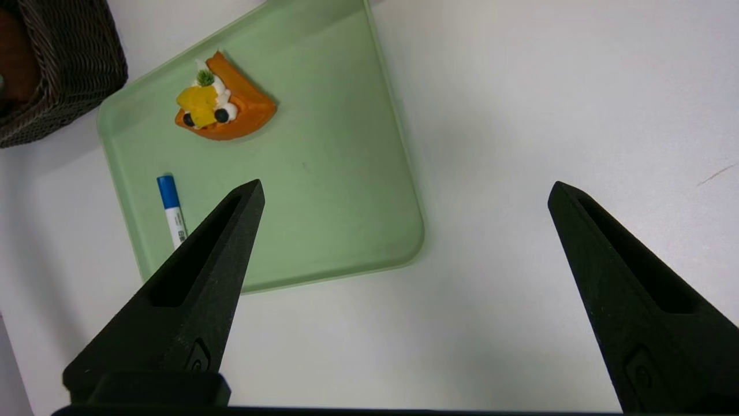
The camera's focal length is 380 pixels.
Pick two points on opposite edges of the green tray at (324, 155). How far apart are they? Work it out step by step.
True size ≈ 27.5 cm
Opposite edges: (223, 29), (290, 285)
Size in the image = √((290 − 223)² + (285 − 29)²) = 265 px
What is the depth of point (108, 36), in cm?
43.2
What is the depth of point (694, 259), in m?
0.257
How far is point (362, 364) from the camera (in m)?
0.375
